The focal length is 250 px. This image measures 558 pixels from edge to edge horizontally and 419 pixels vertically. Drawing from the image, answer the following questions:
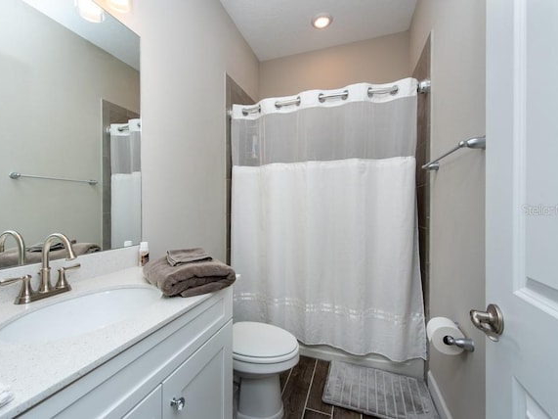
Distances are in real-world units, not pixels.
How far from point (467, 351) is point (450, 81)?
122 centimetres

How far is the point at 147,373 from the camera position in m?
0.61

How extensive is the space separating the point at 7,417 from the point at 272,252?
1542 millimetres

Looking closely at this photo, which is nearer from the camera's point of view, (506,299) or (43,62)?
(506,299)

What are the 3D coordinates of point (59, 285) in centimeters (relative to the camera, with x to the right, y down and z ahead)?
(-75, 26, 81)

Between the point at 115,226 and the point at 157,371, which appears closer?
the point at 157,371

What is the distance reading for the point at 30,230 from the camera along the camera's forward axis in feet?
2.61

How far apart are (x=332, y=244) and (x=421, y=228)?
58 cm

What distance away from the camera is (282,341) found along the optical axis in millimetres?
1361

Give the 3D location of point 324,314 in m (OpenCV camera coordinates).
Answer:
(0.32, 0.74, 1.76)

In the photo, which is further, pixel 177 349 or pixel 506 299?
pixel 177 349

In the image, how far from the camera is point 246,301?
190 centimetres

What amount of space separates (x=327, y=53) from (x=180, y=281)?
2346 millimetres

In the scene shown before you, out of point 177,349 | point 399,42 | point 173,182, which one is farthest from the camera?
point 399,42

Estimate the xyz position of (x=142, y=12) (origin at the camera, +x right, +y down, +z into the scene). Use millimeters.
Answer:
(-659, -943, 1157)

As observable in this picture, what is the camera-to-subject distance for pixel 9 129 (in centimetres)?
75

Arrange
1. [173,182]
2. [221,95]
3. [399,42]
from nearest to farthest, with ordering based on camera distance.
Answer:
1. [173,182]
2. [221,95]
3. [399,42]

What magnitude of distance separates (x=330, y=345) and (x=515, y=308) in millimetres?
1469

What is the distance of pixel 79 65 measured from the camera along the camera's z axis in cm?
95

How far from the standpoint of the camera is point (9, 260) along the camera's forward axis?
73cm

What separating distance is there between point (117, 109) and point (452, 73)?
5.09ft

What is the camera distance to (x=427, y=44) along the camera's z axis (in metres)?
1.55

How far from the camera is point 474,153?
3.31 feet
